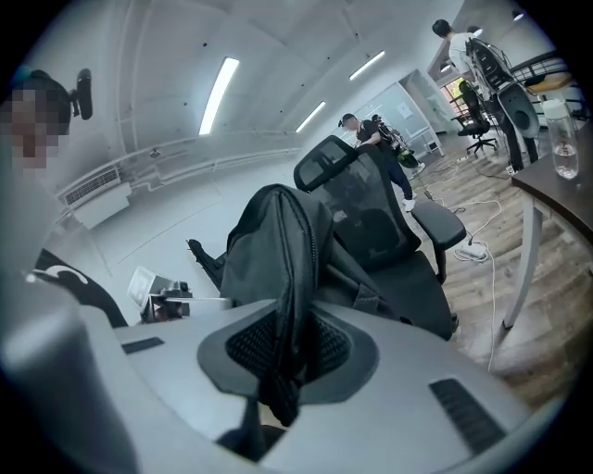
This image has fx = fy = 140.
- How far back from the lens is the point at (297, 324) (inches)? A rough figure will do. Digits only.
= 3
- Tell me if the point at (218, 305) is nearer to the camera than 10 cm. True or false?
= false
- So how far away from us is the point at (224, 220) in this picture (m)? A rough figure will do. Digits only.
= 2.80
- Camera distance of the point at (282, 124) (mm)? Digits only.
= 3943
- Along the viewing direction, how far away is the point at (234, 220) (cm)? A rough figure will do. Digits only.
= 294
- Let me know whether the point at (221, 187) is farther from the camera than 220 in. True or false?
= false
